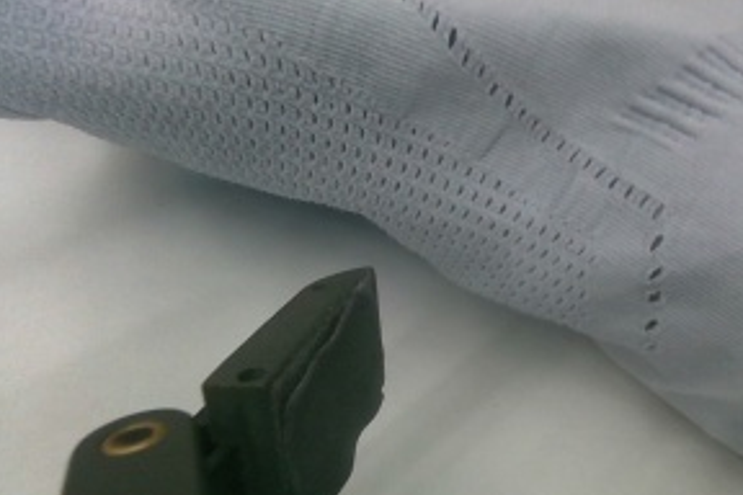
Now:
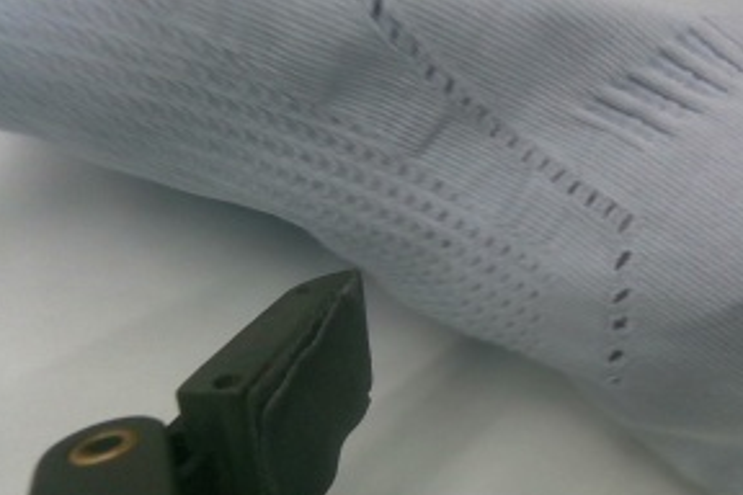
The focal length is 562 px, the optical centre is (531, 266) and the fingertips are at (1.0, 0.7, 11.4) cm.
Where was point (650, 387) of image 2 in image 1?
[681, 352]
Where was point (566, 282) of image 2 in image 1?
[608, 263]
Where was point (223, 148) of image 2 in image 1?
[319, 157]
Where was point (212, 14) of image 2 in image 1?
[320, 48]
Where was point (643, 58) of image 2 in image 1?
[670, 72]
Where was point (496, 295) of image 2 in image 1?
[548, 276]
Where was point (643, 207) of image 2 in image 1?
[673, 198]
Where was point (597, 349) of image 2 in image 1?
[635, 319]
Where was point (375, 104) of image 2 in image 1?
[447, 117]
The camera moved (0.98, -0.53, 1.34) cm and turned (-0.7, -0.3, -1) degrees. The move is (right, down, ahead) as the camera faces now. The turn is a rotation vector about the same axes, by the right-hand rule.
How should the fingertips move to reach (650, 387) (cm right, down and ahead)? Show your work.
In image 1: (681, 352)
Lens distortion: small
Without the rotation = (681, 352) rotated by (0.7, 0.3, 1) degrees = (682, 348)
Disparity in y = 348 − 387 = -39 px
Pixels from centre = 348 − 266 = 82 px
Depth = (focal length × move down − pixels from centre × move ahead) ÷ disparity = (562 × (-0.53) − 82 × 1.34) ÷ (-39) = (-297.86 − 109.88) ÷ (-39) = -407.74 ÷ (-39) = 10.5 cm
Right of the camera = (x − centre x) × depth ÷ focal length = (650 − 531) × 10.5 ÷ 562 = 2.2 cm
Down from the camera = (y − centre y) × depth ÷ focal length = (387 − 266) × 10.5 ÷ 562 = 2.3 cm
From the fingertips = (right, down, depth) − fingertips = (2.2, 2.3, 10.5) − (1.0, 0.7, 11.4) = (1.2, 1.6, -0.9) cm
Is that point where the fingertips would close? maybe
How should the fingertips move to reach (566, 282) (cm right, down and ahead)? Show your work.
In image 1: (608, 263)
Lens distortion: small
Without the rotation = (608, 263) rotated by (0.7, 0.3, 1) degrees = (611, 257)
Disparity in x = 611 − 566 = 45 px
Pixels from centre = 611 − 531 = 80 px
Depth = (focal length × move right − pixels from centre × move ahead) ÷ disparity = (562 × 0.98 − 80 × 1.34) ÷ 45 = (550.76 − 107.2) ÷ 45 = 443.56 ÷ 45 = 9.9 cm
Right of the camera = (x − centre x) × depth ÷ focal length = (566 − 531) × 9.9 ÷ 562 = 0.6 cm
Down from the camera = (y − centre y) × depth ÷ focal length = (282 − 266) × 9.9 ÷ 562 = 0.3 cm
From the fingertips = (right, down, depth) − fingertips = (0.6, 0.3, 9.9) − (1.0, 0.7, 11.4) = (-0.4, -0.4, -1.5) cm
Is that point where the fingertips would close? yes
